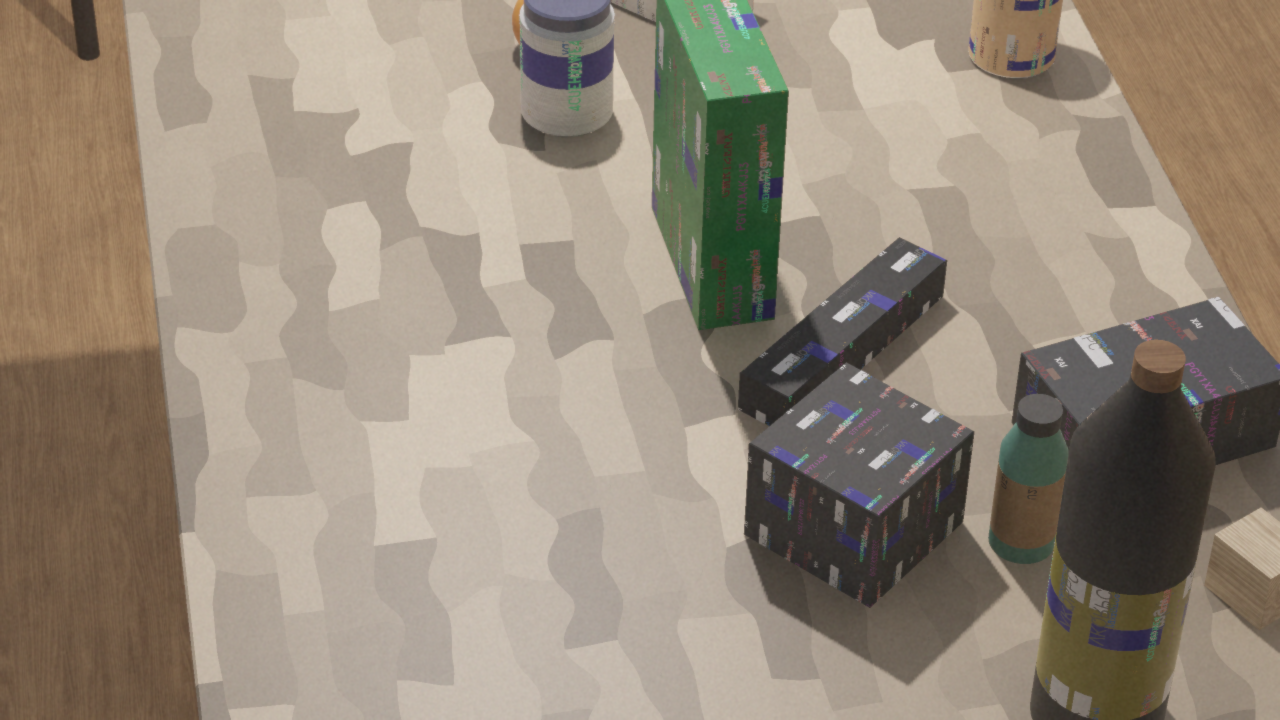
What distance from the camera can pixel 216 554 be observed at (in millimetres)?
2009

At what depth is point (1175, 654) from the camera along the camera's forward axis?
1844 millimetres

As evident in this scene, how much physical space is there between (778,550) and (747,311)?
0.816ft

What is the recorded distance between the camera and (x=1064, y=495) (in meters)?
1.780

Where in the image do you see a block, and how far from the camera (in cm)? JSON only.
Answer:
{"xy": [1248, 567], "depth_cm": 195.3}

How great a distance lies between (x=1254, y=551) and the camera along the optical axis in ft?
6.422

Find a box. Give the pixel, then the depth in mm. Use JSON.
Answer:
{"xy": [719, 158], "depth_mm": 2093}

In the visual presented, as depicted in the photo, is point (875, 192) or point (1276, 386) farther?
point (875, 192)

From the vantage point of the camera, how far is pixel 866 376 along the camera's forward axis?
202.7cm

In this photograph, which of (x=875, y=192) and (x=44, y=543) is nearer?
(x=875, y=192)

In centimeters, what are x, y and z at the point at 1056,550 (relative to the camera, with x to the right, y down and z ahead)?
(26.0, 11.9, 180.8)

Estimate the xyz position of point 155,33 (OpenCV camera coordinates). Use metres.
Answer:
(-0.415, -0.280, 2.481)

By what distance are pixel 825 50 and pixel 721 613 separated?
26.60 inches

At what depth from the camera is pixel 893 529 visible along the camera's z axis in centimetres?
195.1

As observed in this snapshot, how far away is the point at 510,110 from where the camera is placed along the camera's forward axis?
7.893 feet

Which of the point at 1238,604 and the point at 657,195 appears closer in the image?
the point at 1238,604

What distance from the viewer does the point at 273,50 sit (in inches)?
97.05

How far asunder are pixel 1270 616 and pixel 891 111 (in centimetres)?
62.5

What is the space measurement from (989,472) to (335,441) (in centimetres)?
47.3
